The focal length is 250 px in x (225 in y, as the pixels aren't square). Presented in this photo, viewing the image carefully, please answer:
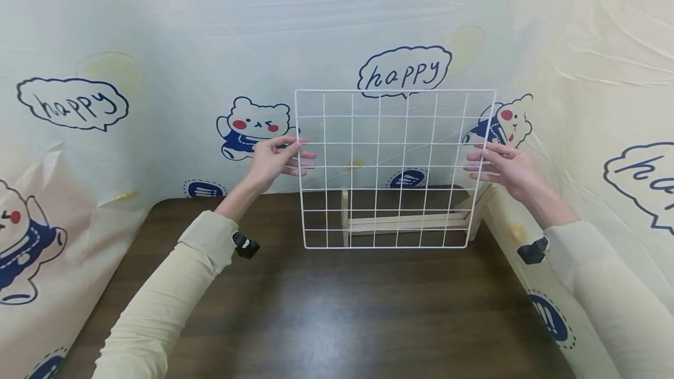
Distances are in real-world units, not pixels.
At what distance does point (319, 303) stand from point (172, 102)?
57.8 cm

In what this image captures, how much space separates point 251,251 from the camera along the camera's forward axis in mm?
406

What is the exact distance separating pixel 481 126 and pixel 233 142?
0.640 m

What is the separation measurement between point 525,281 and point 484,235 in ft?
0.506

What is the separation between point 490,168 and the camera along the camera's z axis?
1.577 ft

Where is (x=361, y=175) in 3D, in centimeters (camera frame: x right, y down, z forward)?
(5.0, -4.8, 81.7)

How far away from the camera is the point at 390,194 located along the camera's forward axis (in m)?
1.177

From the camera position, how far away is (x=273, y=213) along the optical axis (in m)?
0.769

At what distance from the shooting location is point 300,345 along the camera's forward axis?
52.1 cm

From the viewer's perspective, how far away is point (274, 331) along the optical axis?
0.538m

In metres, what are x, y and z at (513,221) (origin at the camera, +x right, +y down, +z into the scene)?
(0.401, 0.088, 0.595)

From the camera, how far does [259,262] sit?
0.650m

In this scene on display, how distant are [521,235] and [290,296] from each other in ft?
1.841

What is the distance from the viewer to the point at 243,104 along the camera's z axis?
521 millimetres

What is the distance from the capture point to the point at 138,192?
69.1 cm

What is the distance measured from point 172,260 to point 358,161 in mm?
535

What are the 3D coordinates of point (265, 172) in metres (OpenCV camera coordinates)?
(-0.132, -0.030, 0.405)
